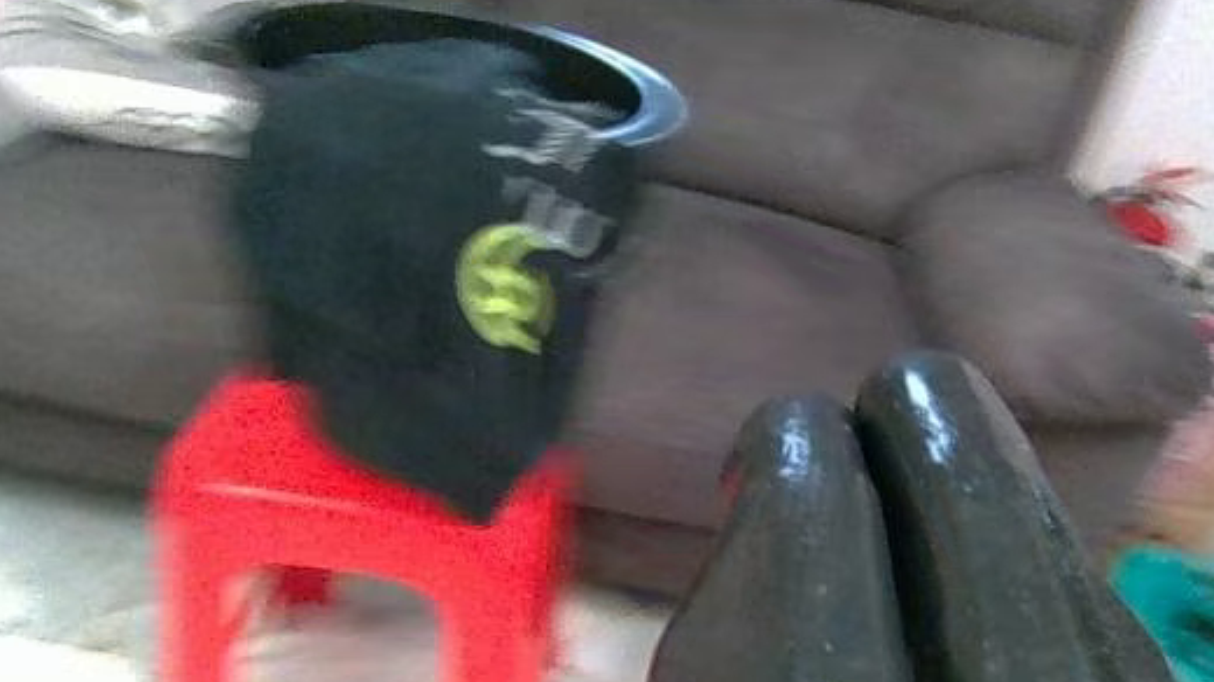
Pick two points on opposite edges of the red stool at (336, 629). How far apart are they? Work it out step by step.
Real size ~ 29.9 cm
Edges: (164, 612), (547, 650)
Size in pixels = sqrt((547 - 164)**2 + (650 - 612)**2) = 385 px
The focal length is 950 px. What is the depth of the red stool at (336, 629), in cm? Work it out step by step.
Distance = focal length * real size / size in pixels = 950 * 29.9 / 385 = 73.8 cm
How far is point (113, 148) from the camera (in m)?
1.013
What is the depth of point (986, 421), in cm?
8.1
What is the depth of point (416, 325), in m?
0.550
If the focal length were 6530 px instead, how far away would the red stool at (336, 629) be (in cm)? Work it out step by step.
Distance = focal length * real size / size in pixels = 6530 * 29.9 / 385 = 507.1 cm
